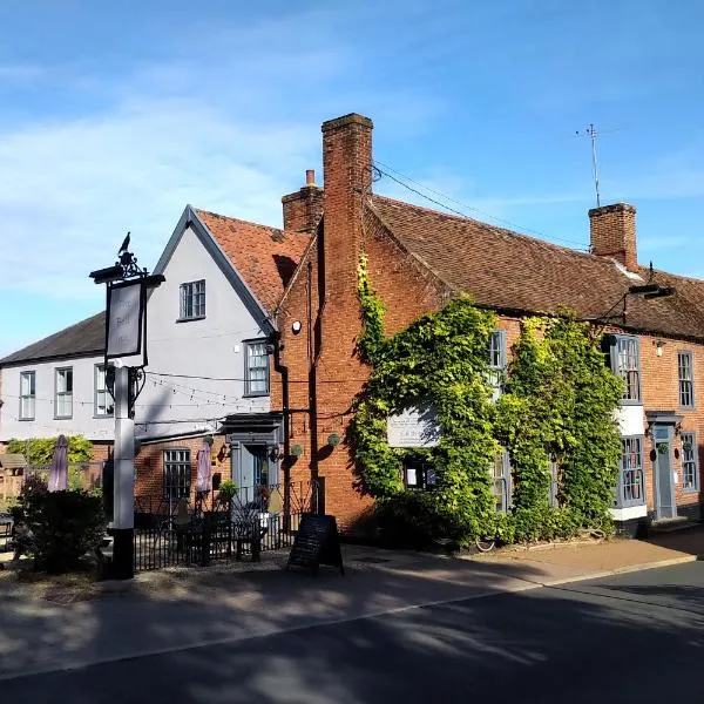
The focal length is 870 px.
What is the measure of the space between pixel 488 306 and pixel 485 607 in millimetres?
7936

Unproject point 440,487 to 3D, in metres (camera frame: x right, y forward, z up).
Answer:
(1.83, 17.95, -2.80)

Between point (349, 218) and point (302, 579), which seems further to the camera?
point (349, 218)

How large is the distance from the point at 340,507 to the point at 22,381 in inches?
635

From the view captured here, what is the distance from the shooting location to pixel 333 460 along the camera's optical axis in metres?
20.1

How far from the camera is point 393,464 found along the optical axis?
18797 mm

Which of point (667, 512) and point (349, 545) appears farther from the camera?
point (667, 512)

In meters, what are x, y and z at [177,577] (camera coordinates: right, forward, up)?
(-2.88, 14.35, -3.74)

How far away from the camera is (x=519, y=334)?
1969 centimetres

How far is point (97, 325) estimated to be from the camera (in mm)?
30953

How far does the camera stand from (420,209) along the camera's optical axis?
73.8ft

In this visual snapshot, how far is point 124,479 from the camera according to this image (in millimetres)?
14008

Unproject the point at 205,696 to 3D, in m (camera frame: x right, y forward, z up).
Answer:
(-1.32, 7.84, -3.11)

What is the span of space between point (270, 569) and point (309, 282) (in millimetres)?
8167

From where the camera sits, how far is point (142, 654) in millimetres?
9453

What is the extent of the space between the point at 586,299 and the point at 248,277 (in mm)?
8842

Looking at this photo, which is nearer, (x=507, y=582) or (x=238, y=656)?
(x=238, y=656)

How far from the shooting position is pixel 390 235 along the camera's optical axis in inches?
766

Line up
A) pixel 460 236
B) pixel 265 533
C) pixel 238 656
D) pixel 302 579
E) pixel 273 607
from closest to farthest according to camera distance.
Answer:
pixel 238 656 < pixel 273 607 < pixel 302 579 < pixel 265 533 < pixel 460 236

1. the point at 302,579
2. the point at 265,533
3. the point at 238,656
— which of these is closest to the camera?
the point at 238,656

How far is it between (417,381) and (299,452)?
3832mm

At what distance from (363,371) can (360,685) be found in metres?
11.8

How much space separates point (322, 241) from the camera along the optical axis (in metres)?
21.4
